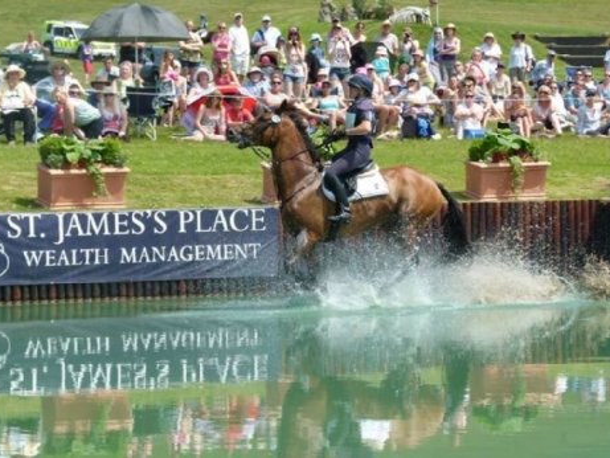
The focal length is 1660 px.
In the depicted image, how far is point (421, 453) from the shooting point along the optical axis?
1307 cm

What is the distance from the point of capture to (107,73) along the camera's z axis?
31475 millimetres

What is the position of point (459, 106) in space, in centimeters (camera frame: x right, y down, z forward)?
(275, -217, 2948)

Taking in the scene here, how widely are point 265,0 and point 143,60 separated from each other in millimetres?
26070

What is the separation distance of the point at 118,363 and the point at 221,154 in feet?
32.8

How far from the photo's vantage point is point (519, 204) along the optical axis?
23480 mm

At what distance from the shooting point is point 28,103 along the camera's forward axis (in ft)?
89.4

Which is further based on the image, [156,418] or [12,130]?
[12,130]

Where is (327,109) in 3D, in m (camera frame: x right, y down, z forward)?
(0.38, -2.02, 28.06)

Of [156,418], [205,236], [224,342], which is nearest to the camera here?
[156,418]

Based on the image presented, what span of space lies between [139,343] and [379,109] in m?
10.7

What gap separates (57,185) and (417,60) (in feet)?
38.5

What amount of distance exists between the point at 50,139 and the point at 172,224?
2.05 metres

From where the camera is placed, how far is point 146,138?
2875 cm

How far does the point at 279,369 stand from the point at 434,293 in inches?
196

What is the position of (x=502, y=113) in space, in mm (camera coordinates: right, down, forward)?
(3541, -2080, 29807)

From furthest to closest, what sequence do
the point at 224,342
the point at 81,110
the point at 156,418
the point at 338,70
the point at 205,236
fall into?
the point at 338,70, the point at 81,110, the point at 205,236, the point at 224,342, the point at 156,418

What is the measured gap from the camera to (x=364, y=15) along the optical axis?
2016 inches

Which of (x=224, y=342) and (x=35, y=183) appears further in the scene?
(x=35, y=183)

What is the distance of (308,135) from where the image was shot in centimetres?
2100

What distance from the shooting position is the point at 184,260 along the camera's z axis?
22.2m

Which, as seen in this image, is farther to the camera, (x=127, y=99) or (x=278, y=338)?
(x=127, y=99)

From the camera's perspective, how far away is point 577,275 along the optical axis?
23400 mm
